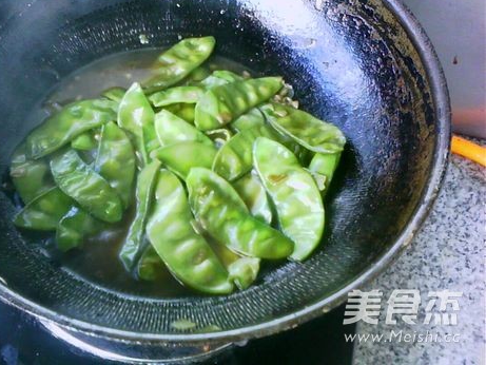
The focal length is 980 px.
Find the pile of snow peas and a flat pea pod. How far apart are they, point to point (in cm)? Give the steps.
Pile of snow peas: pixel (183, 172), depth ≈ 62.4 cm
Flat pea pod: pixel (183, 239), depth ≈ 59.3 cm
Difference across the image ≈ 4.0 cm
Depth difference = 62.4 - 59.3 = 3.1 cm
Total distance = √(difference across the image² + depth difference²) = √(4.0² + 3.1²) = 5.1 cm
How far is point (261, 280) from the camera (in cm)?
59.0
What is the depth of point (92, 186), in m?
0.615
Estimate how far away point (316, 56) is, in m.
0.665
